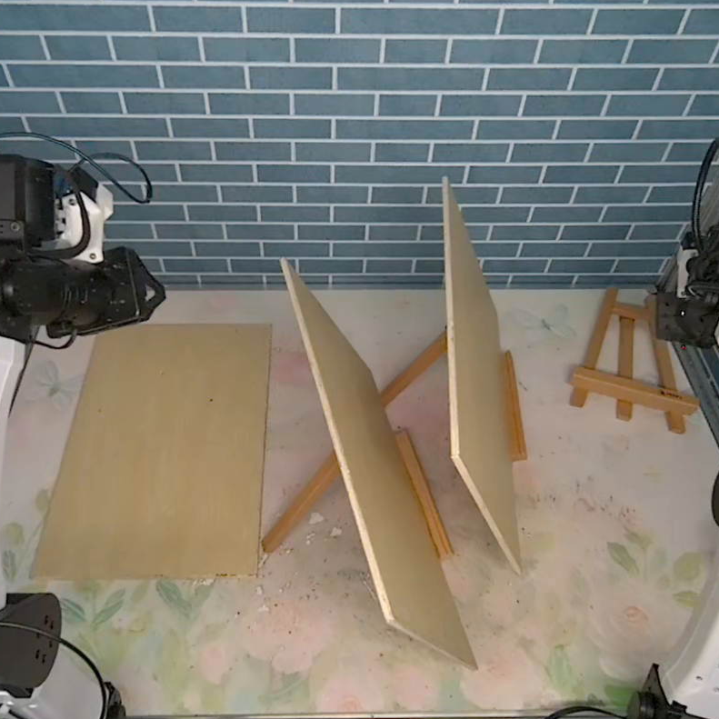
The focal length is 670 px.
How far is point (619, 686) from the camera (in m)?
0.817
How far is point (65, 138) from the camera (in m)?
1.031
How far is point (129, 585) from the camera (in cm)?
88.6
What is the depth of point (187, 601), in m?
0.875
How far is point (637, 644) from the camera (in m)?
0.845
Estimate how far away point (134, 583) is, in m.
0.887
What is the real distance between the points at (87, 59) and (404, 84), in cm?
44.4
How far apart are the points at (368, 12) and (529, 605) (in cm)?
81.0
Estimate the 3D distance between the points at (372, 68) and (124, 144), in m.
0.398
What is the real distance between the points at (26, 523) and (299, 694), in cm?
44.3
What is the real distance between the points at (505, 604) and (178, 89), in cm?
84.6
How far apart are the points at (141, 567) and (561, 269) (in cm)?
88.5
